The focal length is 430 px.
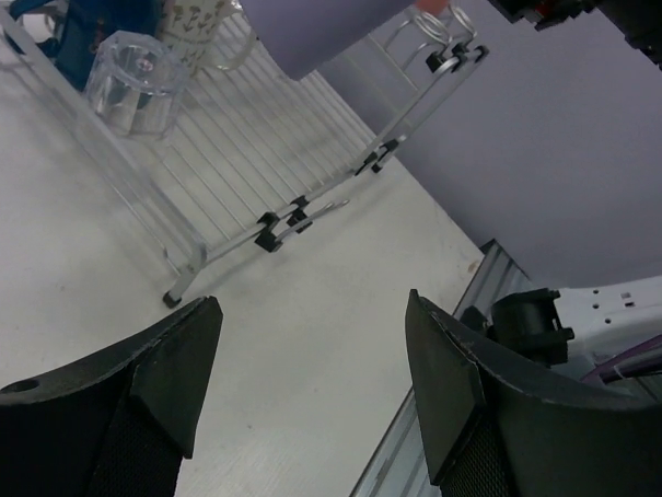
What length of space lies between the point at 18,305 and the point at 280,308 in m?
0.232

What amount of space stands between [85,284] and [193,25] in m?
0.269

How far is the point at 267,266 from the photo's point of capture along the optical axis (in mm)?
480

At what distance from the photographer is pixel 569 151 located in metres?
0.655

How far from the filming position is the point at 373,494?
0.409 m

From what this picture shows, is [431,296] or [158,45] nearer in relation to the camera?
[158,45]

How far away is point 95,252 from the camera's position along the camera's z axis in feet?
1.251

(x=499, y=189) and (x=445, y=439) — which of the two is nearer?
(x=445, y=439)

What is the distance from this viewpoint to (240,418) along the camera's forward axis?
14.84 inches

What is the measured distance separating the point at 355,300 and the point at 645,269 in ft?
1.622

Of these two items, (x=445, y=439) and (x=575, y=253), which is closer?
(x=445, y=439)

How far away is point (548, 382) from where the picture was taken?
0.267 ft

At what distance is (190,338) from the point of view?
128 millimetres

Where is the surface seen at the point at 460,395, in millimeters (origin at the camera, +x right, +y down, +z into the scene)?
(31, 36, 103)

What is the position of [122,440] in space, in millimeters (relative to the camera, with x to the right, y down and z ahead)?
(-45, 41, 90)

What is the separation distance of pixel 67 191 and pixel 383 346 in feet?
1.228

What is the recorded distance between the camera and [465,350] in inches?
4.23

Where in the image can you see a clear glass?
[134, 83]
